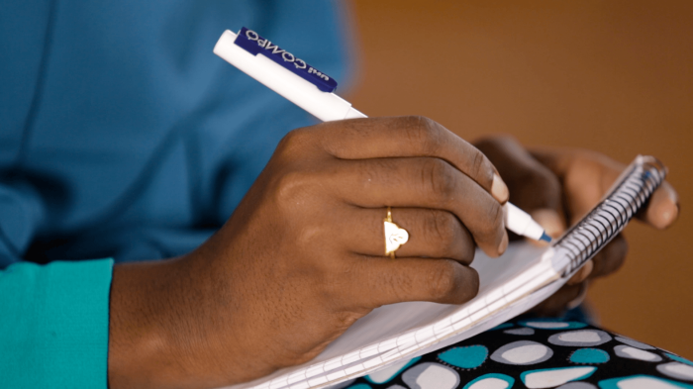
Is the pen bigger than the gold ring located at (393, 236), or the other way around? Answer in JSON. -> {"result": "pen"}
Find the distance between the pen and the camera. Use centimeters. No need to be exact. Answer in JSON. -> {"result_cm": 26}
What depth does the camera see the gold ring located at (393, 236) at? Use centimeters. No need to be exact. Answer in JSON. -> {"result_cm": 23}
